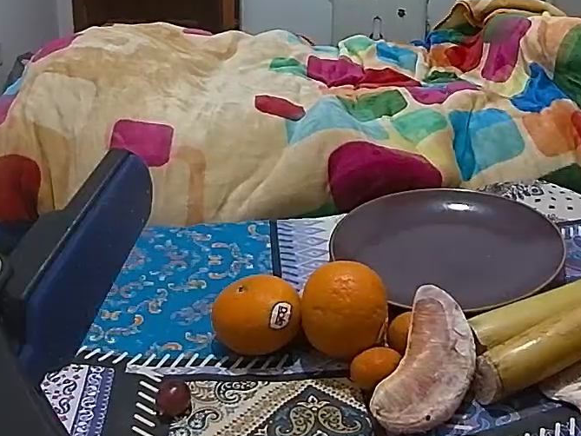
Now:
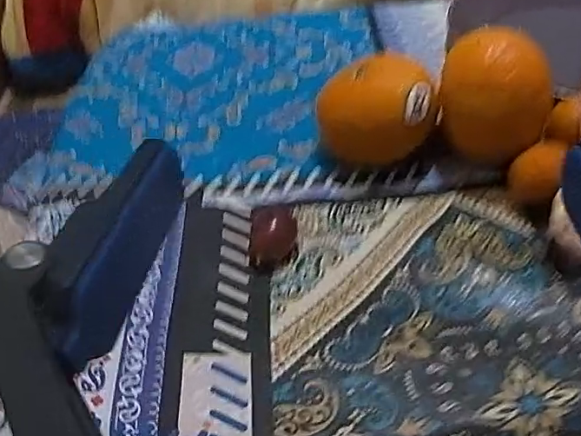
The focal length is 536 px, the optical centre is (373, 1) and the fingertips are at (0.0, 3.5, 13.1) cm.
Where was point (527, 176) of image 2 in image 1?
[360, 372]
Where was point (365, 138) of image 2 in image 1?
[244, 336]
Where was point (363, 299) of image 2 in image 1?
out of view
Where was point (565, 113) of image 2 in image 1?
[402, 322]
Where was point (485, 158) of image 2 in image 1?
[336, 355]
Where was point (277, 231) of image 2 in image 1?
[176, 395]
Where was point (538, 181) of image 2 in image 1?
[369, 375]
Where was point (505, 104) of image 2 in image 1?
[344, 320]
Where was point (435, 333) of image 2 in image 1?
out of view
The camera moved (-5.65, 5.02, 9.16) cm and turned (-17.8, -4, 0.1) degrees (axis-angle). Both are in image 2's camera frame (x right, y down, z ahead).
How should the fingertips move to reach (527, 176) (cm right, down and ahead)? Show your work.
In image 1: (360, 372)
Lens distortion: too large to triangulate
Depth ≈ 22.4 cm
Right of the camera ≈ 6.9 cm
Down from the camera ≈ 7.9 cm
Offset = (right, down, depth) - fingertips = (6.9, 7.9, 22.4) - (0.0, 3.5, 13.1) = (6.9, 4.4, 9.3) cm
Between the fingers? no
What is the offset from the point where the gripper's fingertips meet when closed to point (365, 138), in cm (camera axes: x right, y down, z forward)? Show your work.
In image 1: (244, 336)
Lens distortion: too large to triangulate
Depth ≈ 24.4 cm
Right of the camera ≈ -0.4 cm
Down from the camera ≈ 6.4 cm
Offset = (right, down, depth) - fingertips = (-0.4, 6.4, 24.4) - (0.0, 3.5, 13.1) = (-0.4, 2.9, 11.3) cm
Between the fingers? no
